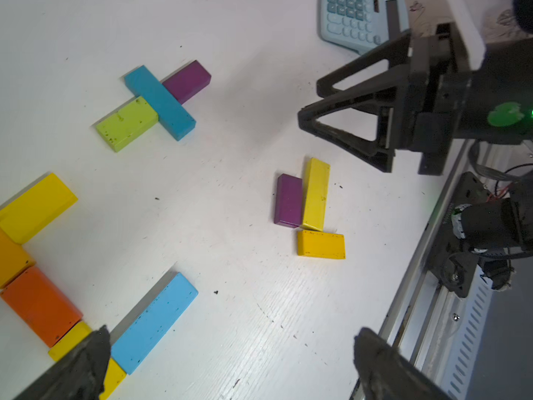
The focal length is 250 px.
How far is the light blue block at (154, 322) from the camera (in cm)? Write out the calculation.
True size: about 2.7 cm
Edges: (142, 313), (165, 332)
Size in pixels = sqrt((165 - 142)^2 + (332 - 313)^2) = 30 px
Distance = focal length * true size / size in pixels = 250 * 2.7 / 30 = 22.5 cm
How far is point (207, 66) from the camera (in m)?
0.340
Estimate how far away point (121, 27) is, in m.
0.319
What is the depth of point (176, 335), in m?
0.248
